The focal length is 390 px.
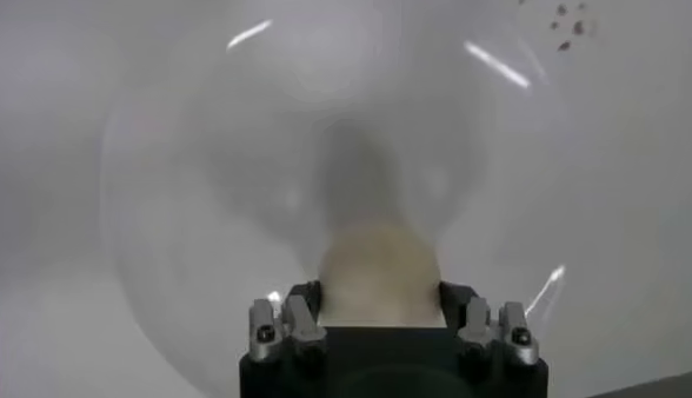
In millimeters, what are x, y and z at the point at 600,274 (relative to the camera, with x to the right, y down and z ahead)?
(202, 60, 298)

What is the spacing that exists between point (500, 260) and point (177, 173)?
23.7 centimetres

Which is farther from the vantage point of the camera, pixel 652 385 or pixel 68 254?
pixel 652 385

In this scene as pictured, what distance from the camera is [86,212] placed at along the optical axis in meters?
0.26

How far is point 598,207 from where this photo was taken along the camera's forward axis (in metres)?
0.30

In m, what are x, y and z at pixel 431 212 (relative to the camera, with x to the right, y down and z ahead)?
(0.062, 0.010, 0.282)

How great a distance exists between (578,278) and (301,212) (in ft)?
0.72

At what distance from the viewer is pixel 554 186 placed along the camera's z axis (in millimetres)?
292

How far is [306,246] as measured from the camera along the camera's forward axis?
273mm

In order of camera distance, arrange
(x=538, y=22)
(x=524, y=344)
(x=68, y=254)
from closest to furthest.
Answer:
(x=524, y=344)
(x=68, y=254)
(x=538, y=22)

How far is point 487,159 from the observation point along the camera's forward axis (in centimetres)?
28.7

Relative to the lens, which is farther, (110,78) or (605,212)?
(605,212)

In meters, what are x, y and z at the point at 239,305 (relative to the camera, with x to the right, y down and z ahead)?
(-0.072, 0.072, 0.268)

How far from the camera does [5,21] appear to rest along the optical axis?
0.859 feet

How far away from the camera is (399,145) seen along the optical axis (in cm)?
28.1

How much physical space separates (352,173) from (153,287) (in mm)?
152

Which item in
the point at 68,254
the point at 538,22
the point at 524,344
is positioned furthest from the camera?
the point at 538,22

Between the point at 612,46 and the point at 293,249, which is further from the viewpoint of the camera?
the point at 612,46

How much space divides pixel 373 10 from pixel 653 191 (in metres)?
0.27

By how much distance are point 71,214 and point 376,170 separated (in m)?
0.20

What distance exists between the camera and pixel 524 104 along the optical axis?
0.28 m

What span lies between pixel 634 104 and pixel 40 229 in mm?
445

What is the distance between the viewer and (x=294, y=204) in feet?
0.90
